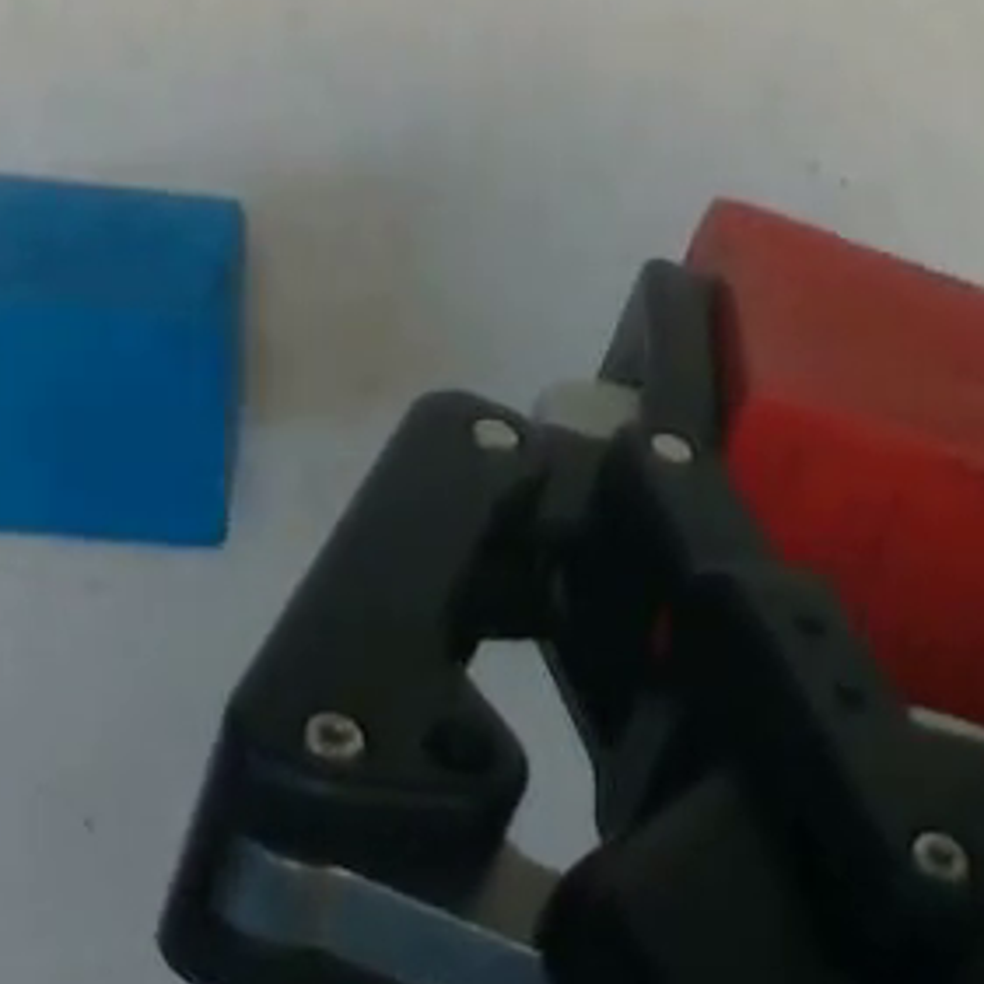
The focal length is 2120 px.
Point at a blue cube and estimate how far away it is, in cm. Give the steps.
Position in the image: (99, 362)
Opposite edges: (77, 538), (106, 186)
Apparent size = √((106 - 77)² + (538 - 186)²) = 353 px
True size ≈ 6.8 cm
Distance from the camera = focal length × true size / apparent size = 2120 × 6.8 / 353 = 40.8 cm
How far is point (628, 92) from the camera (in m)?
0.41
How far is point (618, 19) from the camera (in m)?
0.40
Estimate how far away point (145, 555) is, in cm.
46.5
